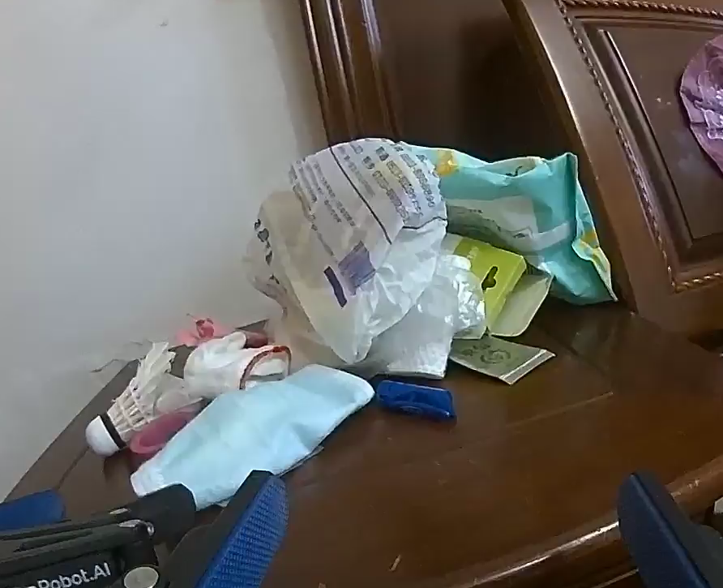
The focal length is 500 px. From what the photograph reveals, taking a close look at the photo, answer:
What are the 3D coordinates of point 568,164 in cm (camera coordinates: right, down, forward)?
(12.0, -8.0, 27.3)

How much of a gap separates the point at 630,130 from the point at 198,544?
0.38 m

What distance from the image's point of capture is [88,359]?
528 mm

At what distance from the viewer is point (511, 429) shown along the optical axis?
7.99 inches

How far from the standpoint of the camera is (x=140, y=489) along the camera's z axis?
0.634ft

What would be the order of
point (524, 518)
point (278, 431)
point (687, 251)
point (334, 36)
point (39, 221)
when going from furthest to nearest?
point (39, 221) → point (334, 36) → point (687, 251) → point (278, 431) → point (524, 518)

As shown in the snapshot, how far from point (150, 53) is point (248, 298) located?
29.1 centimetres

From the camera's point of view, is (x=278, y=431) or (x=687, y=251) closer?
(x=278, y=431)

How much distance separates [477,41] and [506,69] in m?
0.04

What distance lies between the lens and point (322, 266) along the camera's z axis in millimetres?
279

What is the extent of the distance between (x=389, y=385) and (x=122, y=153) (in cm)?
40.8

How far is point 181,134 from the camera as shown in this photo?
480 millimetres

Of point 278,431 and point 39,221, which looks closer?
point 278,431

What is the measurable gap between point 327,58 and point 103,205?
28.1 centimetres

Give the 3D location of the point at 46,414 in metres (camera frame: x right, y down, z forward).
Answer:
(-0.415, 0.139, 0.538)

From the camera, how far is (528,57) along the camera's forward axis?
0.36 m

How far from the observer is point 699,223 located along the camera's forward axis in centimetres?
31.4

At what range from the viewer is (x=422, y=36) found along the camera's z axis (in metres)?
0.44

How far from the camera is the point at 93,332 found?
521 mm

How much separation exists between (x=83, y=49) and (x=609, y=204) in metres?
0.55

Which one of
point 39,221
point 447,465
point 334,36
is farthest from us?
point 39,221

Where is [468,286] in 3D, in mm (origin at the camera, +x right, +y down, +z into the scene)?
(55, -4, 255)

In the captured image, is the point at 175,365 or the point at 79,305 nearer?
the point at 175,365
